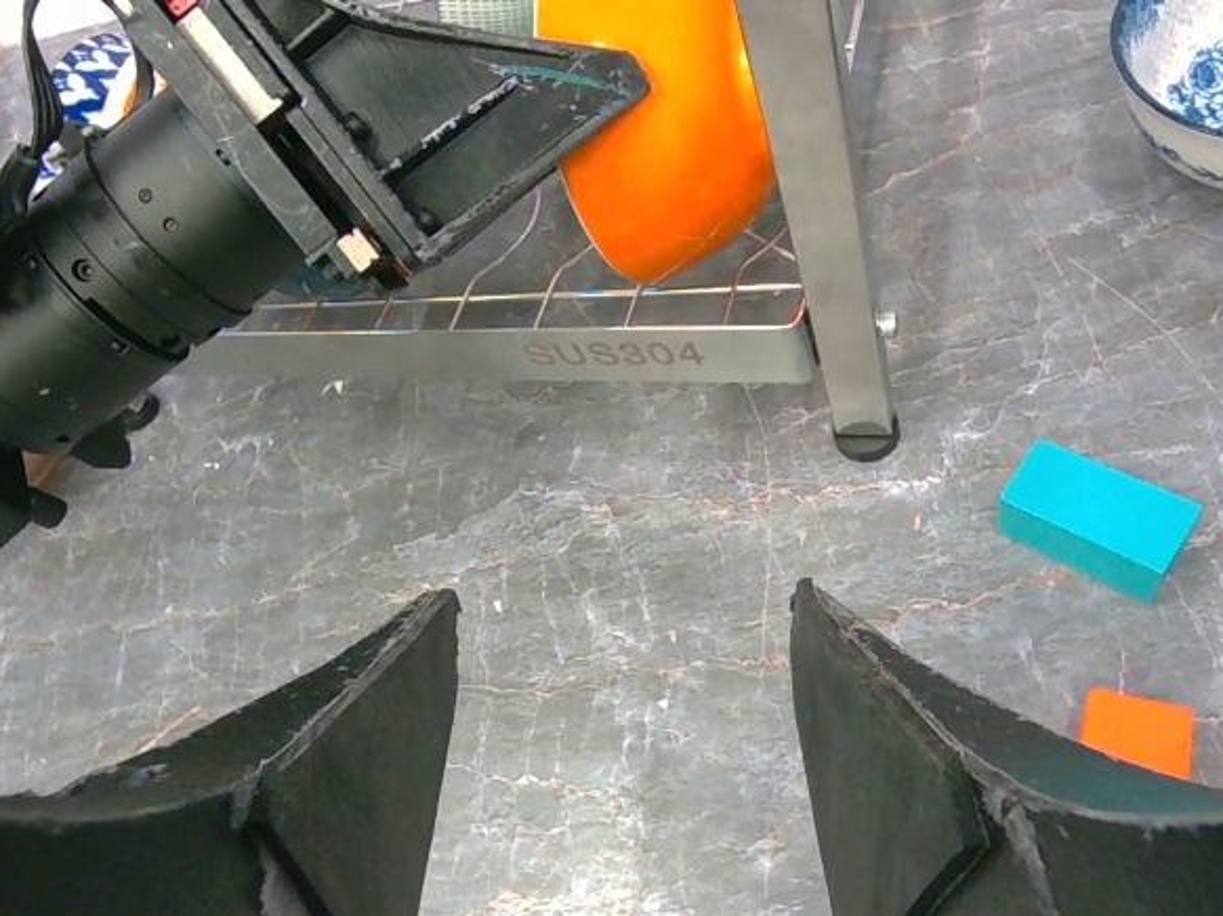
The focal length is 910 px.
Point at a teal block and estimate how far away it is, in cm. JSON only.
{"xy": [1085, 513], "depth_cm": 26.8}
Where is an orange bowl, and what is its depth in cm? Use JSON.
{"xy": [671, 177], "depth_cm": 27.1}
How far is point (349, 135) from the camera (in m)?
0.235
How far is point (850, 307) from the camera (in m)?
0.263
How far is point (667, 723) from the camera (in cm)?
30.8
